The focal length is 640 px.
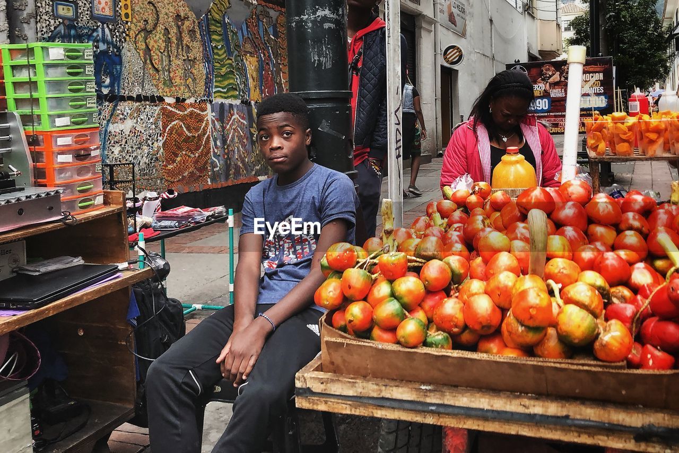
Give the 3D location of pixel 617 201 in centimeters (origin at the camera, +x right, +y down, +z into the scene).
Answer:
(95, -9, 218)

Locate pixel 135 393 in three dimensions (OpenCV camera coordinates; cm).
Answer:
(-105, 86, 330)

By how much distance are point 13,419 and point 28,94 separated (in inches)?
55.8

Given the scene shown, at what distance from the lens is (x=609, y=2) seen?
1689cm

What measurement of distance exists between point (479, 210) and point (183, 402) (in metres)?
1.35

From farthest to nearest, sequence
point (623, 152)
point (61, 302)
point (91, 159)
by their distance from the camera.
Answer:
1. point (623, 152)
2. point (91, 159)
3. point (61, 302)

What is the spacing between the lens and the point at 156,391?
8.11 ft

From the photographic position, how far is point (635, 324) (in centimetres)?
169

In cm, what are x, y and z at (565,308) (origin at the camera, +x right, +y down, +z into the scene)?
(58, 21, 164)

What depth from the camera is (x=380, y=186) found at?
4.39m

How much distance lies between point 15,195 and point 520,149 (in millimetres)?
2879

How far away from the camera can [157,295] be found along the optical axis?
342 cm

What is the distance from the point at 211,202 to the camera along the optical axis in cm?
912

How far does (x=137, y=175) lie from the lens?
7.63 m

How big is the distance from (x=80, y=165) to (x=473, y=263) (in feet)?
6.56

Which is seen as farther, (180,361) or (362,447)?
(362,447)

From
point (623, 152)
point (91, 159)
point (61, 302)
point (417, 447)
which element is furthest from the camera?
point (623, 152)

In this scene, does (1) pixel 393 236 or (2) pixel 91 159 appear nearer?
(1) pixel 393 236

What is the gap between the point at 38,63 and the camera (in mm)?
2891

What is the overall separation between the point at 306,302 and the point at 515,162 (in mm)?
1270

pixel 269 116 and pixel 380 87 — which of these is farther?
pixel 380 87

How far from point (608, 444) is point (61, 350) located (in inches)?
112

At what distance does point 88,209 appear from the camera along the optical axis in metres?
3.07
